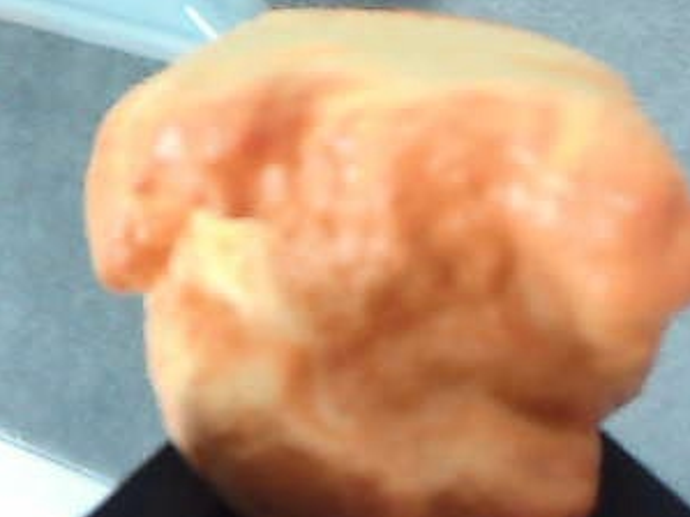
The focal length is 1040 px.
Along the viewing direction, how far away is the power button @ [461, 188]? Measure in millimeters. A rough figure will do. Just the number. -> Not visible
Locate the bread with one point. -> [400, 308]
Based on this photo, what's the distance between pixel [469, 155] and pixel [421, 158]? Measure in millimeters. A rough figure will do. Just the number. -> 4
